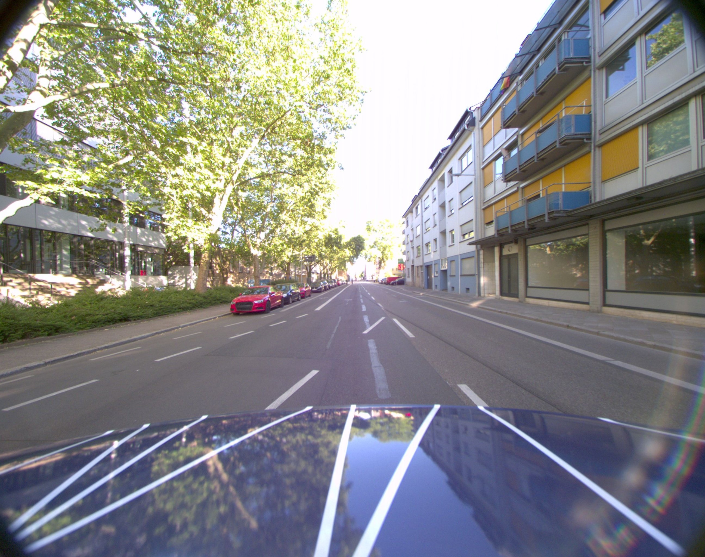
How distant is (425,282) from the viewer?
3218cm

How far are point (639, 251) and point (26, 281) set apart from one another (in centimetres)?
3151

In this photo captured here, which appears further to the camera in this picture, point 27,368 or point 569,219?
point 569,219

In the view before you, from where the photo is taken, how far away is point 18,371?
509 centimetres

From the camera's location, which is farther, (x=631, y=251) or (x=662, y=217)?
(x=631, y=251)

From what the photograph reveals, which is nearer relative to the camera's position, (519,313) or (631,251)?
(519,313)

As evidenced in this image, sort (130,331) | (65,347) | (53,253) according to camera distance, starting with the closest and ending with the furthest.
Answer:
(65,347) < (130,331) < (53,253)

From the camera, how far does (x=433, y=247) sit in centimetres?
2813

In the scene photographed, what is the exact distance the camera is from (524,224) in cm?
1071

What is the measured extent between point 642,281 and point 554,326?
9.62 m

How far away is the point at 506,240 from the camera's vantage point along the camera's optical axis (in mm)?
14320

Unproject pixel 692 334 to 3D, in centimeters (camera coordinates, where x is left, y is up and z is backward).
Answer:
(-852, -135, -623)

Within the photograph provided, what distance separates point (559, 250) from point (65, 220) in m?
32.5

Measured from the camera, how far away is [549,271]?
12.8 meters

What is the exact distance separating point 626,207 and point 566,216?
167 cm

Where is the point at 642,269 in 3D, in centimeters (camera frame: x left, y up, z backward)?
(-1481, 60, -1273)

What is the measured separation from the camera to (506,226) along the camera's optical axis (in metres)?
12.0

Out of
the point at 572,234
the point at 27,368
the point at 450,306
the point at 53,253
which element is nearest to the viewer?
the point at 27,368

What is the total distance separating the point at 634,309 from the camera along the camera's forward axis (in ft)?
25.8

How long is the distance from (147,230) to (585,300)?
3465 centimetres

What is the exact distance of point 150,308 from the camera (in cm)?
1078

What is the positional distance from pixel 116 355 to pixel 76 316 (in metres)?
3.54

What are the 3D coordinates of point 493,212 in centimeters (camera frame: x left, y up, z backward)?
(-890, 436, -1575)
